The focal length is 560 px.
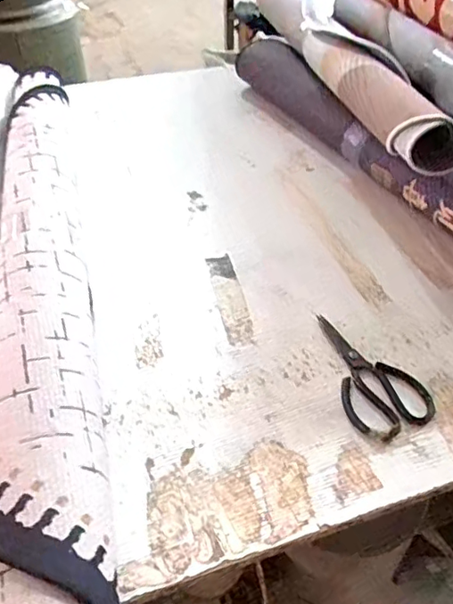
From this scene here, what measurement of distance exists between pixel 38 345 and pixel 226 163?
24.04 inches

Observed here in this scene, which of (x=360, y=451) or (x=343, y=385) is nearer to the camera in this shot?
(x=360, y=451)

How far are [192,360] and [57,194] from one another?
339mm

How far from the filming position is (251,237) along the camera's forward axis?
0.926m

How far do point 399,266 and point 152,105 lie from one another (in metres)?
0.716

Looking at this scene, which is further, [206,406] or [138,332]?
[138,332]

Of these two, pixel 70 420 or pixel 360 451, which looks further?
pixel 360 451

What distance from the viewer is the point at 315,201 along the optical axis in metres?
0.986

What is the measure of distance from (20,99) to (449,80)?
783mm

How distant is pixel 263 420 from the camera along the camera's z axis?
0.672 metres

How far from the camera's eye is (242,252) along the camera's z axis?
899mm

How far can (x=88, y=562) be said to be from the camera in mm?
471

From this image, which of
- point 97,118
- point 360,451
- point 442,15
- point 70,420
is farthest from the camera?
point 97,118

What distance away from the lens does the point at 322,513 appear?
0.584m

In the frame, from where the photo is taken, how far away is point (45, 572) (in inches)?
17.88

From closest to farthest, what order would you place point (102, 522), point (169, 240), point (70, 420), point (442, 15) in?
point (102, 522), point (70, 420), point (169, 240), point (442, 15)

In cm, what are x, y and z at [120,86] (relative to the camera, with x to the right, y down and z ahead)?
(-23.8, -48.6, 130.1)

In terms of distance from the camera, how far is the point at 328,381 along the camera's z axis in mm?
709

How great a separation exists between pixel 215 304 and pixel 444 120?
408 millimetres

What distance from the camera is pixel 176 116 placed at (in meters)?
1.259

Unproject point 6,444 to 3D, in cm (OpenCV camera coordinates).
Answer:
(-21.2, 13.9, 54.0)

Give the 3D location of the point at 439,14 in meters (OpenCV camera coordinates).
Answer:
(0.409, -0.551, 1.093)

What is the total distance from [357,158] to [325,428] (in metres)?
0.568
